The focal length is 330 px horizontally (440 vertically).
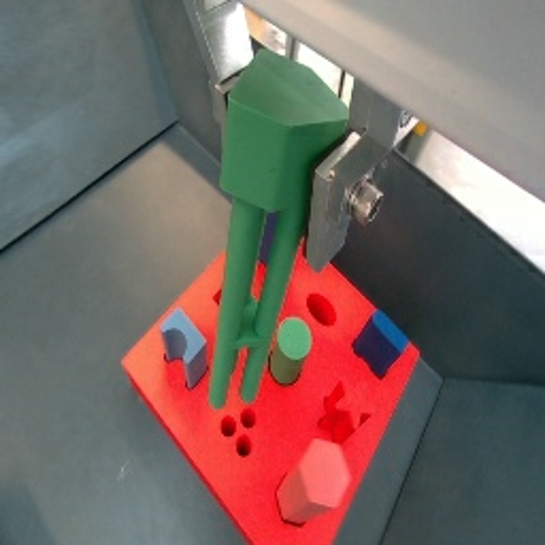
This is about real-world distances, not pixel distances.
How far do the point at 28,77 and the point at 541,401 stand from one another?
0.66 metres

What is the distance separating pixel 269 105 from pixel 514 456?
0.36m

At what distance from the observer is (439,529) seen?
31.3 cm

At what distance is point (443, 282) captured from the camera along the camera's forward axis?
1.250 ft

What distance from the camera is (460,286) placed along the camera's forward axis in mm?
370

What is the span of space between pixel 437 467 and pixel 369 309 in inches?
5.67

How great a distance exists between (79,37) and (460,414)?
0.61 m

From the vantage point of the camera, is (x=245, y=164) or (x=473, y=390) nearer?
(x=245, y=164)

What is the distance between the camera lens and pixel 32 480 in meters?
0.32

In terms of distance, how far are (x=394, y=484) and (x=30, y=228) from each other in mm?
505

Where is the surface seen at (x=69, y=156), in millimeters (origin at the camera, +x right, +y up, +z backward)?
(-271, 120, -453)

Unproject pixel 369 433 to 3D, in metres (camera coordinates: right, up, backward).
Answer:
(0.104, -0.121, -0.333)

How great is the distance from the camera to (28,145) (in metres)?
0.42

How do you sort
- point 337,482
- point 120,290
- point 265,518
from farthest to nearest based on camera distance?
1. point 120,290
2. point 265,518
3. point 337,482

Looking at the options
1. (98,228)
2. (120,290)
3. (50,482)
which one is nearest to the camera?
(50,482)

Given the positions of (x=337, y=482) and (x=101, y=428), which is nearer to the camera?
(x=337, y=482)

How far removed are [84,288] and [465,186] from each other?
0.54m

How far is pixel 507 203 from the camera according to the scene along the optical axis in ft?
1.64

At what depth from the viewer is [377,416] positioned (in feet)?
1.12

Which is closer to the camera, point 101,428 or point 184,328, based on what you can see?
point 184,328

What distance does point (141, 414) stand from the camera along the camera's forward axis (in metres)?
0.36

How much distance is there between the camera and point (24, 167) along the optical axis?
1.384 ft

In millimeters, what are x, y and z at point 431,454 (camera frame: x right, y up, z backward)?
(183, -152, -366)
